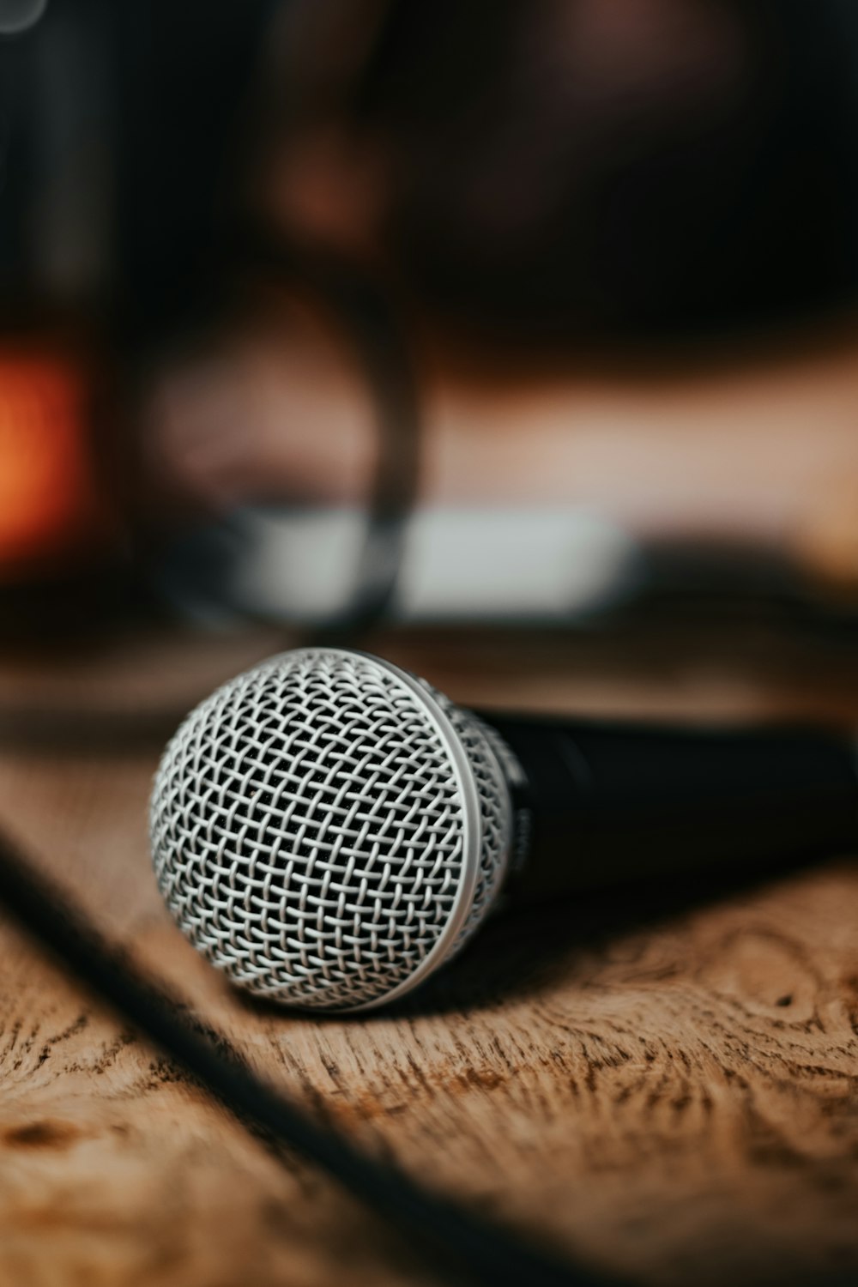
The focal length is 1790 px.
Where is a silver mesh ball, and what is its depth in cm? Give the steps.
Pixel: (329, 829)
Endpoints: (151, 826), (508, 831)
Size in pixels = sqrt((508 - 151)^2 + (831 - 826)^2) = 357 px
Physical size ≈ 5.0 cm
Depth = focal length * physical size / size in pixels = 1790 * 5.0 / 357 = 25.1 cm
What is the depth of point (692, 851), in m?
0.30
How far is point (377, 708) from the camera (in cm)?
25.5
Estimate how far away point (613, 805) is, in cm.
28.6
